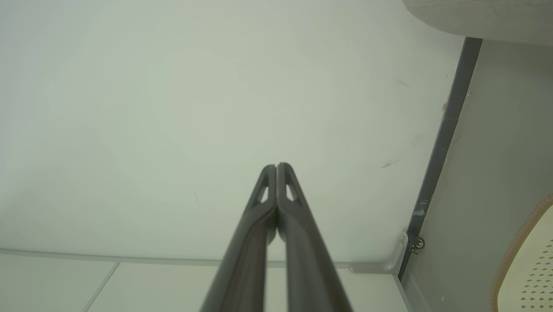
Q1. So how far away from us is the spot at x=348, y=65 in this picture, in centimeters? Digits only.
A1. 66.8

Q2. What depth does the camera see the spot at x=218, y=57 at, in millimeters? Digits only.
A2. 653

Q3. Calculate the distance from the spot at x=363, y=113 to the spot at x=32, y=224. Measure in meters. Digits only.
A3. 1.392

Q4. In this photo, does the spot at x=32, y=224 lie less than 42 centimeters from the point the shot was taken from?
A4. No

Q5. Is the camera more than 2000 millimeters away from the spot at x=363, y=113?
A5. No

